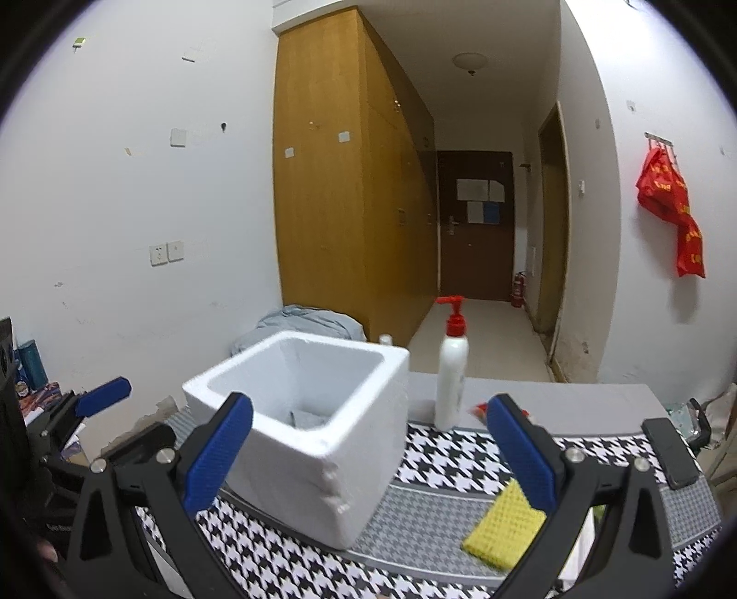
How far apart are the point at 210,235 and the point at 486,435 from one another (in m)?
1.358

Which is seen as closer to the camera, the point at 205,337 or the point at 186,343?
the point at 186,343

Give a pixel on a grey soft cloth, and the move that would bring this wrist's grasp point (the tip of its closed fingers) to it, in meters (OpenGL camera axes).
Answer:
(313, 321), offset (-0.308, -0.007, -1.413)

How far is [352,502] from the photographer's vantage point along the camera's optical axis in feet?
0.660

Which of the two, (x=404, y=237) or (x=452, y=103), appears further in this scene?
(x=452, y=103)

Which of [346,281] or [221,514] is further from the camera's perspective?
[346,281]

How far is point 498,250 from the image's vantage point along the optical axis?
135.16 inches

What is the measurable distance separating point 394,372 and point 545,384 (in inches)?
15.45

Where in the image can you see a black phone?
(670, 454)

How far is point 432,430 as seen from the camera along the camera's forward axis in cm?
39.6

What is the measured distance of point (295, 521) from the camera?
220mm

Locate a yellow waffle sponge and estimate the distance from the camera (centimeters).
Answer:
(505, 525), 20.3 centimeters

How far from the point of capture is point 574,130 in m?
1.140

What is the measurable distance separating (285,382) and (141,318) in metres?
0.966

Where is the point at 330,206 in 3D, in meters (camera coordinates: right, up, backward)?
(-0.205, 0.576, -1.440)

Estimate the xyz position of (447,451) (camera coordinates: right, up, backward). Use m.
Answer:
(0.110, -0.192, -0.349)

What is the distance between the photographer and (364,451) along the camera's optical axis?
21.2 cm

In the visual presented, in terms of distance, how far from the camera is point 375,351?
307 millimetres

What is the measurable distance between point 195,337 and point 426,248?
246.9 centimetres

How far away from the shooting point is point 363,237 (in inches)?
56.20
